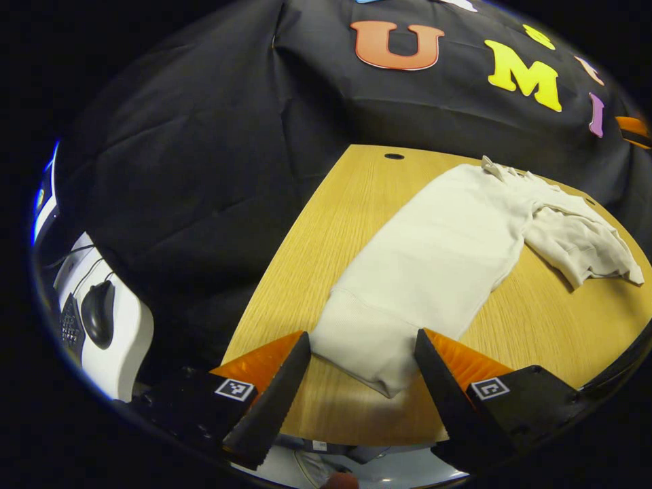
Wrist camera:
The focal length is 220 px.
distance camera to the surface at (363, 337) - 0.136 m
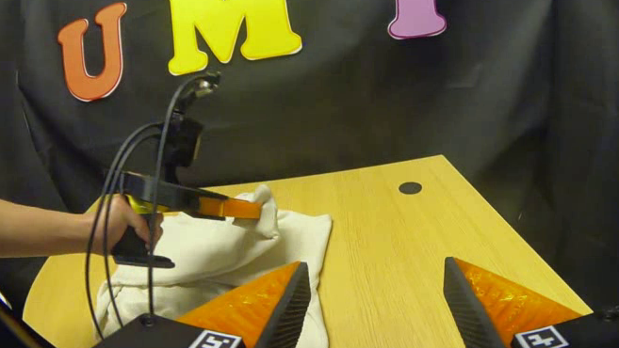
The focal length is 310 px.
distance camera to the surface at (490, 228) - 0.472 m
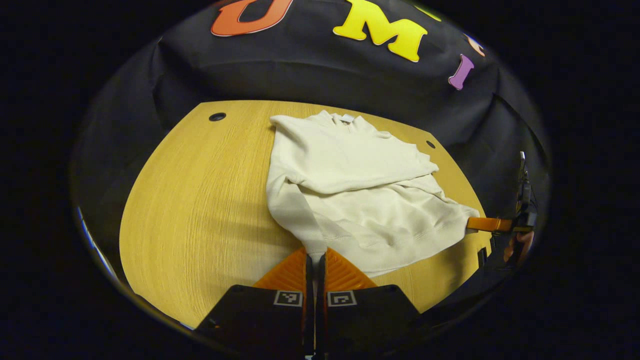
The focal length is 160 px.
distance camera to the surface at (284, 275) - 0.096 m
